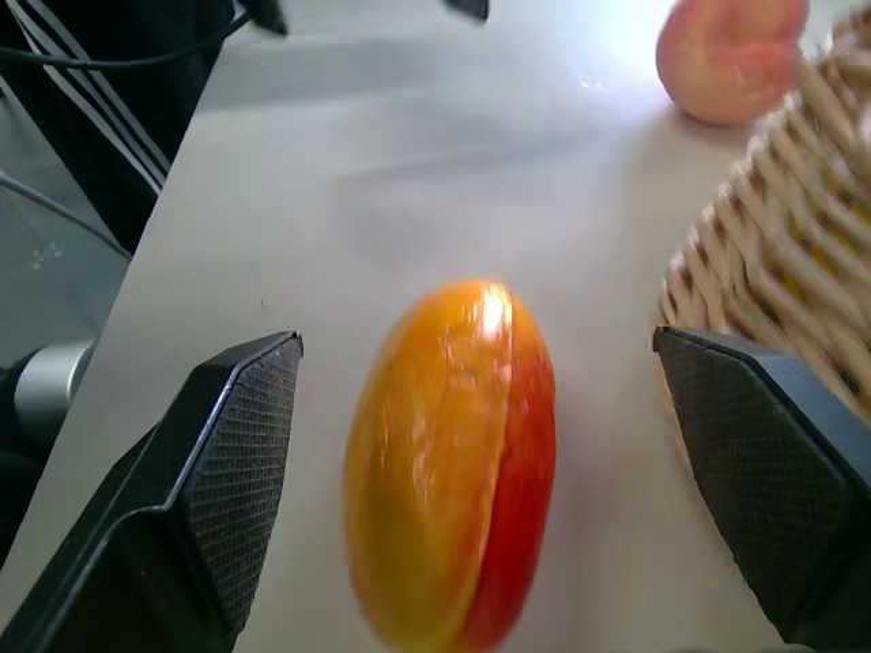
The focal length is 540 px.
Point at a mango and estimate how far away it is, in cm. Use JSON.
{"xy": [456, 464], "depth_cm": 11.5}
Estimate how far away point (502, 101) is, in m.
0.30
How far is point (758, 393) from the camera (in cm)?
7.1
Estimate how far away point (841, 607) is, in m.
0.06
